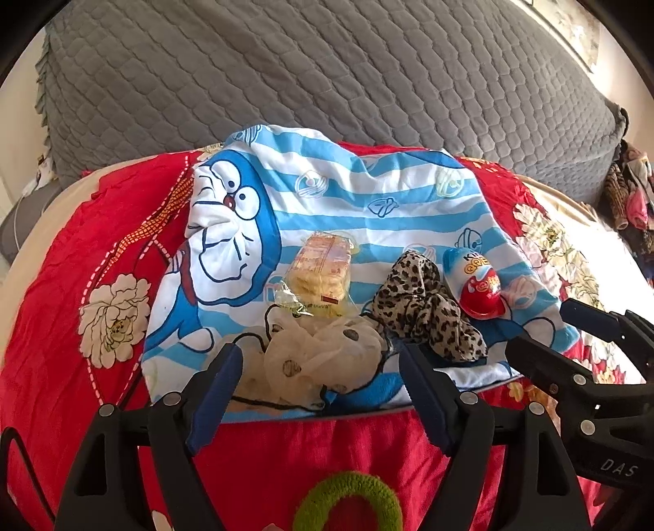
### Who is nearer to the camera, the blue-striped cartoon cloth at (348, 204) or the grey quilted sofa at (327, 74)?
blue-striped cartoon cloth

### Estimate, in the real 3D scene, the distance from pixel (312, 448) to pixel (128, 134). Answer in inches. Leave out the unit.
22.3

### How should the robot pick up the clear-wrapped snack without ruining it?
It should grip the wrapper lightly by its edge so that the soft-looking food inside isn't crushed.

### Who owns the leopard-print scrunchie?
I can't tell who owns it from the photo.

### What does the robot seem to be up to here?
It seems to be handling or gathering up the cloth and the small items lying on it, though the exact goal isn't clear.

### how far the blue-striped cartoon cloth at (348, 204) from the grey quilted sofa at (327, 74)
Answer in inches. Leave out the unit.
11.6

